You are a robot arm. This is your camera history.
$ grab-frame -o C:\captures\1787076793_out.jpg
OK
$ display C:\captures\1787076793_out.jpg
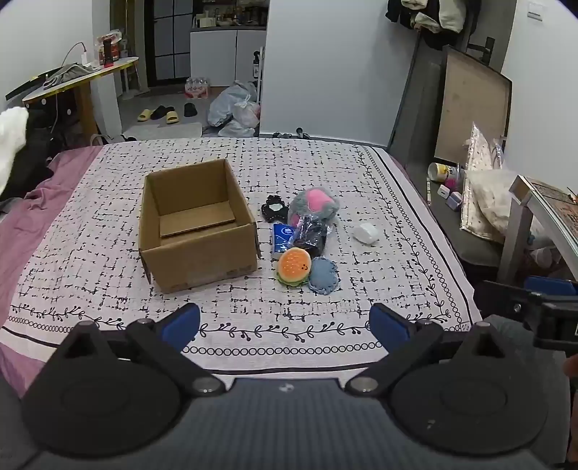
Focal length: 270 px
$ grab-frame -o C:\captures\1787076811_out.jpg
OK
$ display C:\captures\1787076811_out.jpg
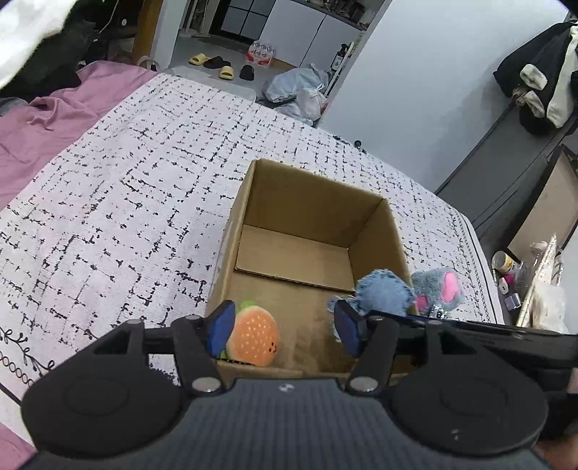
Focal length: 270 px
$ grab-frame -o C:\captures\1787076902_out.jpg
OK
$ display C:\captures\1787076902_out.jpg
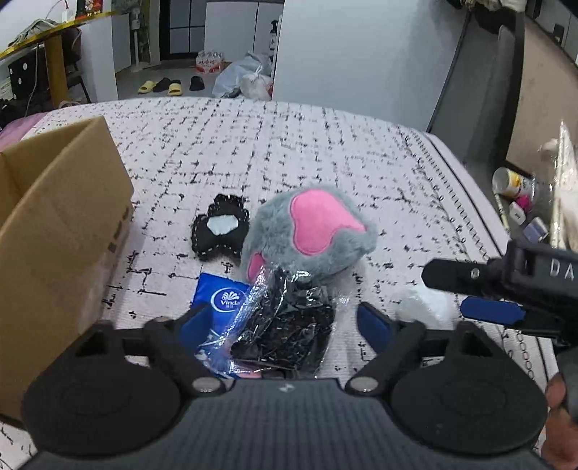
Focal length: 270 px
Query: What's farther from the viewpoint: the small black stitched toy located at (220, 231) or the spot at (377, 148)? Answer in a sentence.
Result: Between the spot at (377, 148) and the small black stitched toy located at (220, 231), the one that lies farther from the camera is the spot at (377, 148).
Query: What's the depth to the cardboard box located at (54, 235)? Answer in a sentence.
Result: The distance from the camera to the cardboard box located at (54, 235) is 0.103 m.
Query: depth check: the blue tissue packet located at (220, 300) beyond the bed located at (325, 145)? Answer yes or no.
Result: no
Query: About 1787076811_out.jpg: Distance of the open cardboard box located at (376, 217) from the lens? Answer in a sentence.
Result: The estimated depth of the open cardboard box located at (376, 217) from the camera is 0.294 m.
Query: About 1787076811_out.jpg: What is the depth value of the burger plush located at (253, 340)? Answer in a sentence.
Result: As far as I can tell, the burger plush located at (253, 340) is 0.197 m from the camera.
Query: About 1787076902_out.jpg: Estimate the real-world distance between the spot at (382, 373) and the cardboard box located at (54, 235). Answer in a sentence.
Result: The 3D distance between the spot at (382, 373) and the cardboard box located at (54, 235) comes to 0.158 m.
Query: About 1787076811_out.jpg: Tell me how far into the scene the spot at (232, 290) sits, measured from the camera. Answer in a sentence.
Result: The estimated depth of the spot at (232, 290) from the camera is 0.261 m.
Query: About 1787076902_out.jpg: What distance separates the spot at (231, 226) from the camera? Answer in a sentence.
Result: The distance between the camera and the spot at (231, 226) comes out to 0.213 m.
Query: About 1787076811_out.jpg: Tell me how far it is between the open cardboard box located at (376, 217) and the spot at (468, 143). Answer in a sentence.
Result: The open cardboard box located at (376, 217) and the spot at (468, 143) are 1.519 m apart.
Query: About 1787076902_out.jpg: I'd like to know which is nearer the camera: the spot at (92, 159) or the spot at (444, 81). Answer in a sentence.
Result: The nearer to the camera, of the spot at (92, 159) and the spot at (444, 81), is the spot at (92, 159).
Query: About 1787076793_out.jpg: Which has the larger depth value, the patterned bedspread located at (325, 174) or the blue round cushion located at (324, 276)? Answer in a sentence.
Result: Between the patterned bedspread located at (325, 174) and the blue round cushion located at (324, 276), the object deeper in the scene is the patterned bedspread.
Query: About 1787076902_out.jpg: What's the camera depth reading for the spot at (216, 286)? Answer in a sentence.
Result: The distance from the camera to the spot at (216, 286) is 0.170 m.
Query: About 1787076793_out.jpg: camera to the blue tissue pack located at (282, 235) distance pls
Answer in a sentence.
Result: Measured from the camera, the blue tissue pack located at (282, 235) is 0.450 m away.
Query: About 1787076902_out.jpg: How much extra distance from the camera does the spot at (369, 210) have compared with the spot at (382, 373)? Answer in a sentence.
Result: From the camera, the spot at (369, 210) is more distant than the spot at (382, 373) by 0.216 m.
